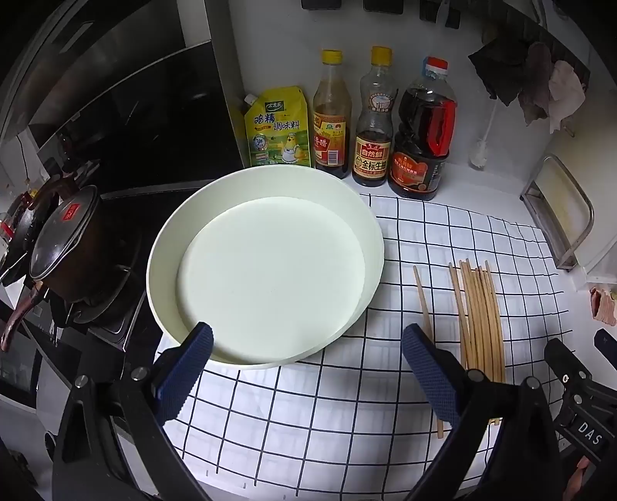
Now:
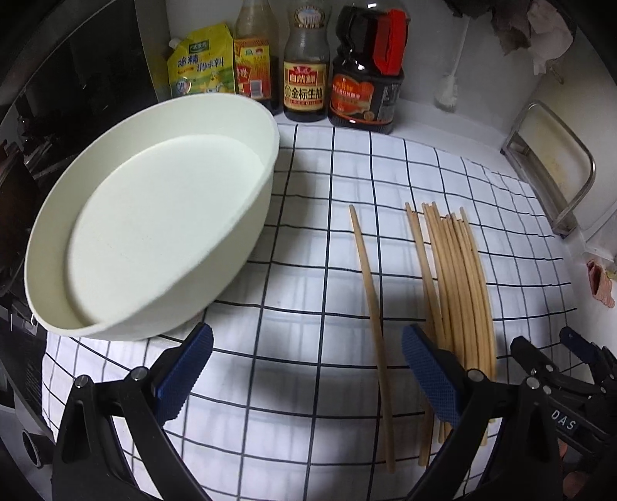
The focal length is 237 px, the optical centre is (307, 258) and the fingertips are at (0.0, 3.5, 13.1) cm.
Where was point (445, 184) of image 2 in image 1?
[475, 243]
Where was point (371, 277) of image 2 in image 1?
[428, 316]
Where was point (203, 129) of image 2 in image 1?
[294, 194]
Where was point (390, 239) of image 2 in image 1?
[439, 289]
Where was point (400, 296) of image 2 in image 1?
[445, 328]
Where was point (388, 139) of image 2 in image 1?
[435, 207]
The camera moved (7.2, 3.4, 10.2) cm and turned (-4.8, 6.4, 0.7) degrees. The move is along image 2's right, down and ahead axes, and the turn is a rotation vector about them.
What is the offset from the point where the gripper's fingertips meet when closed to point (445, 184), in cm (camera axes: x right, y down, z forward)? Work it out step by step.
In image 1: (475, 243)
Lens distortion: too large to triangulate
Estimated depth ~ 24.7 cm
Right of the camera ~ 17.1 cm
Down from the camera ~ -9.2 cm
Offset = (right, down, depth) - fingertips = (17.1, -9.2, 24.7) - (0.0, 3.5, 13.1) = (17.1, -12.7, 11.6) cm
Is that point where the fingertips would close? no
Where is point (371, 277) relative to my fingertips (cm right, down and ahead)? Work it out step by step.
In image 1: (428, 316)
Lens distortion: too large to triangulate
Estimated depth ~ 18.9 cm
Right of the camera = (x - centre x) * depth / focal length = (371 - 307) * 18.9 / 237 = 5.1 cm
Down from the camera = (y - centre y) * depth / focal length = (277 - 258) * 18.9 / 237 = 1.5 cm
Offset = (right, down, depth) - fingertips = (5.1, 1.5, 18.9) - (0.0, 3.5, 13.1) = (5.1, -2.0, 5.8) cm
Is that point where the fingertips would close? no
